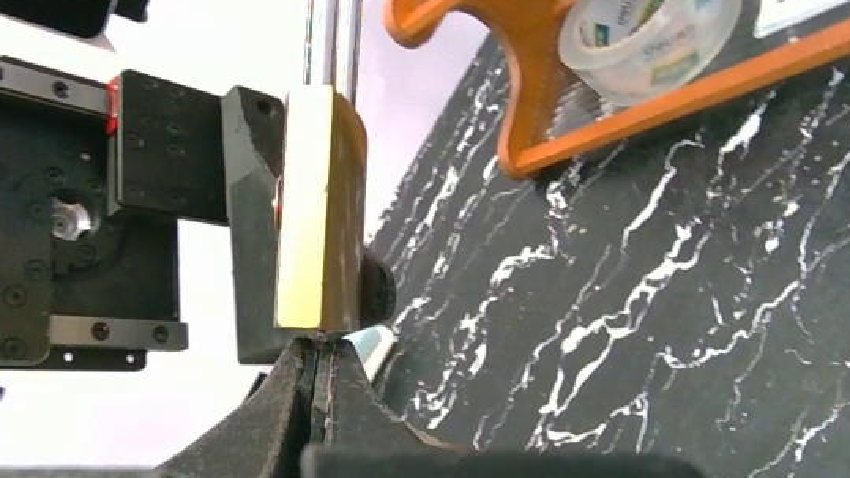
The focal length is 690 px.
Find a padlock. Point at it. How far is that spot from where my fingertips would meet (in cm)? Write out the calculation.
Where the fingertips would meet: at (318, 354), depth ≈ 14.9 cm
Padlock: at (317, 289), depth ≈ 12.5 cm
Forward = object depth − fingertip depth = 12.5 − 14.9 = -2.4 cm
Right of the fingertips ≈ 0.1 cm
Down from the fingertips ≈ -1.5 cm
Distance = √(forward² + right² + down²) = √((-2.4)² + 0.1² + (-1.5)²) = 2.8 cm
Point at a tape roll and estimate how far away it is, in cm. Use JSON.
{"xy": [647, 29], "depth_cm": 42.7}
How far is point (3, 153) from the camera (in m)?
0.21
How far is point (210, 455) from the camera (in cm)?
8.2
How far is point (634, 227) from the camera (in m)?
0.45
